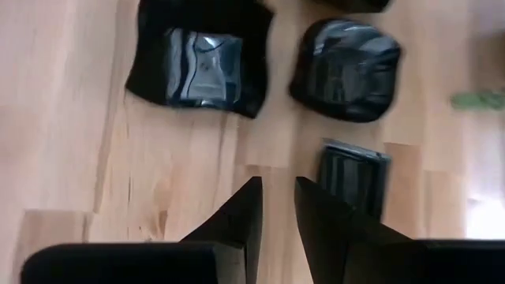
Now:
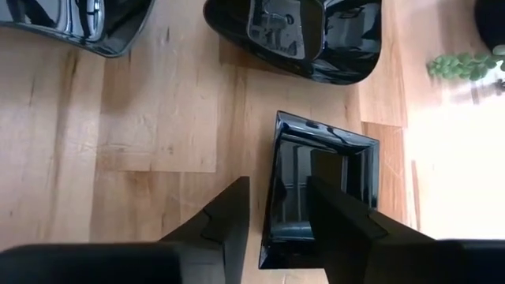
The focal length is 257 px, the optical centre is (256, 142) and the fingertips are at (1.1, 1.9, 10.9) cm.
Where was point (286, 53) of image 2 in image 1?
[334, 102]
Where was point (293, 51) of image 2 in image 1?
[339, 100]
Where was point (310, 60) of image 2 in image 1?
[347, 106]
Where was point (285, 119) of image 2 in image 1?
[327, 143]
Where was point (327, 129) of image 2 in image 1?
[353, 149]
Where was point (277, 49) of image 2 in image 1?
[329, 100]
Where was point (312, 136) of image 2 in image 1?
[343, 152]
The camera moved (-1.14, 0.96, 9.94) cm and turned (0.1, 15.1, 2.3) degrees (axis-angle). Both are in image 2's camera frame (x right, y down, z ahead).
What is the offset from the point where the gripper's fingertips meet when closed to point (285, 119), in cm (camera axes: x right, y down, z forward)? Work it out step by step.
Match in image 1: (327, 143)
Lens distortion: small
Corrected for the turn = (327, 143) rotated by (-0.1, -15.1, -2.3) degrees = (258, 142)
Parallax in x = 258 - 285 = -27 px
Pixels from centre = 258 - 256 = 2 px
Depth = (focal length · move right - pixels from centre · move ahead) / parallax = (257 · (-1.14) - 2 · 9.94) / (-27) = (-292.98 - 19.88) / (-27) = -312.86 / (-27) = 11.6 cm
Right of the camera = (x - centre x) · depth / focal length = (285 - 256) · 11.6 / 257 = 1.3 cm
Down from the camera = (y - centre y) · depth / focal length = (119 - 142) · 11.6 / 257 = -1.0 cm
Offset = (right, down, depth) - fingertips = (1.3, -1.0, 11.6) - (1.1, 1.9, 10.9) = (0.2, -2.9, 0.7) cm
Between the fingers? no
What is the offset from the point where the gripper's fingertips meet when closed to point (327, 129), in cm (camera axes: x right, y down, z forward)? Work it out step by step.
Match in image 1: (353, 149)
Lens distortion: small
Corrected for the turn = (353, 149) rotated by (-0.1, -15.1, -2.3) degrees = (281, 147)
Parallax in x = 281 - 327 = -46 px
Pixels from centre = 281 - 256 = 25 px
Depth = (focal length · move right - pixels from centre · move ahead) / parallax = (257 · (-1.14) - 25 · 9.94) / (-46) = (-292.98 - 248.5) / (-46) = -541.48 / (-46) = 11.8 cm
Right of the camera = (x - centre x) · depth / focal length = (327 - 256) · 11.8 / 257 = 3.3 cm
Down from the camera = (y - centre y) · depth / focal length = (129 - 142) · 11.8 / 257 = -0.6 cm
Offset = (right, down, depth) - fingertips = (3.3, -0.6, 11.8) - (1.1, 1.9, 10.9) = (2.2, -2.5, 0.9) cm
Between the fingers? no
